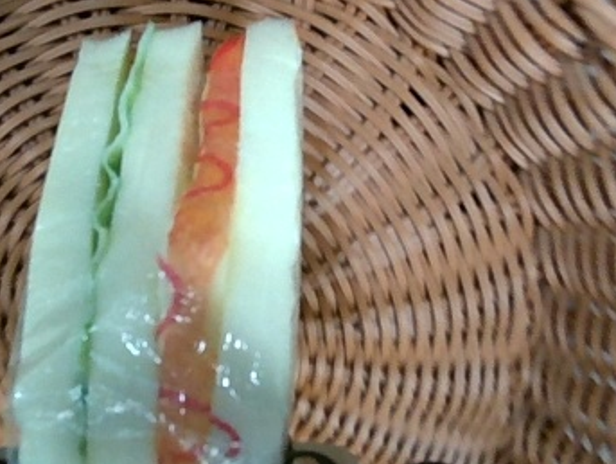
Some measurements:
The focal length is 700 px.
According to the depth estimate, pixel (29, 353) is twelve centimetres from the camera.
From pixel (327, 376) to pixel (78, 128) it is eleven centimetres.
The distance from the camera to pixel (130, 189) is thirteen centimetres.
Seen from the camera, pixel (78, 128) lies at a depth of fourteen centimetres.
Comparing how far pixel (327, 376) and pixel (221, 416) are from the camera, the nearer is pixel (221, 416).
